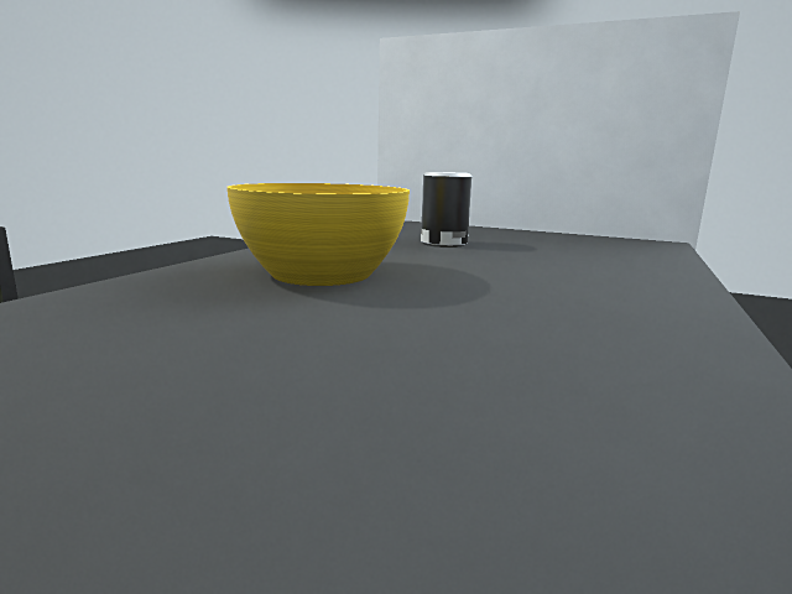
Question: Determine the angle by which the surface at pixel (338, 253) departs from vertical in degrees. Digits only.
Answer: 28

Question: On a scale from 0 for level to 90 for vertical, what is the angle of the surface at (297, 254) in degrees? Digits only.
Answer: 62

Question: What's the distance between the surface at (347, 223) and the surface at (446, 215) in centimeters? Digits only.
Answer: 30.9

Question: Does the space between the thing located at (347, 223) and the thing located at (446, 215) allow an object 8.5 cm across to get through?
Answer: yes

